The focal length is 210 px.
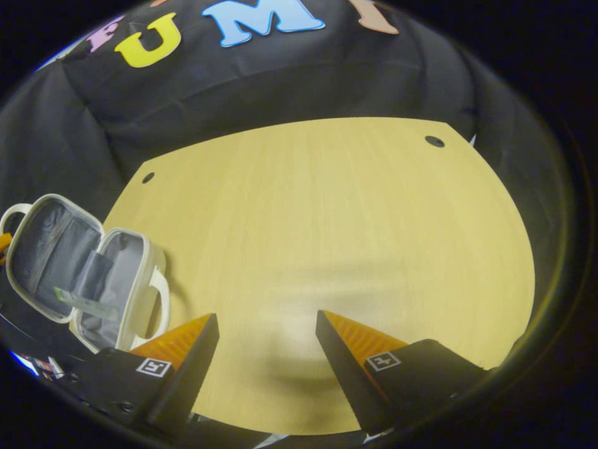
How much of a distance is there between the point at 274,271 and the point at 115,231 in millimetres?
370

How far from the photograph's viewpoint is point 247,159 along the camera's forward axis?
453 mm

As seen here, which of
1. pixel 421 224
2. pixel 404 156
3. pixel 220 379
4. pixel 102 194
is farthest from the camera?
pixel 102 194

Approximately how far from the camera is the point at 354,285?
0.24m

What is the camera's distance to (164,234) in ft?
1.18

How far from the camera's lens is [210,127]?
657mm

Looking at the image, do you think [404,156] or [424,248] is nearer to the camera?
[424,248]

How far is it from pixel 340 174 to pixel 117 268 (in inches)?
21.45

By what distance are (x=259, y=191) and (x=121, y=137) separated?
0.89m

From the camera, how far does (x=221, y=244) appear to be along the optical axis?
1.042ft

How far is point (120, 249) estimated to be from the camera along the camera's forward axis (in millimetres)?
335

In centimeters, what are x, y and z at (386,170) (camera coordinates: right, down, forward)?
(17.2, -11.7, 35.2)

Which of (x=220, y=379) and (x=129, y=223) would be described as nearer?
(x=220, y=379)

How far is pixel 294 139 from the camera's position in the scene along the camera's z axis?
0.47 m

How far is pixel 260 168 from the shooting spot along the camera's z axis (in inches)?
16.47

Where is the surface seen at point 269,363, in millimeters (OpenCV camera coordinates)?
(-28, 197, 196)

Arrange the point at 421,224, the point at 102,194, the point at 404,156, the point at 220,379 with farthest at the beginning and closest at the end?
the point at 102,194 > the point at 404,156 > the point at 421,224 > the point at 220,379

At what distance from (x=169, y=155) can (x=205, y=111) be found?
9.34 inches

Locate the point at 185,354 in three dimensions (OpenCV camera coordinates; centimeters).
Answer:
(-5.7, 8.1, 7.5)

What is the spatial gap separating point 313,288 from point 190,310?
0.635 ft

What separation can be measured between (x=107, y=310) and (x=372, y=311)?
51.5 centimetres

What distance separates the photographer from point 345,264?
10.37 inches

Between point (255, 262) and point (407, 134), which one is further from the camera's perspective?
point (407, 134)
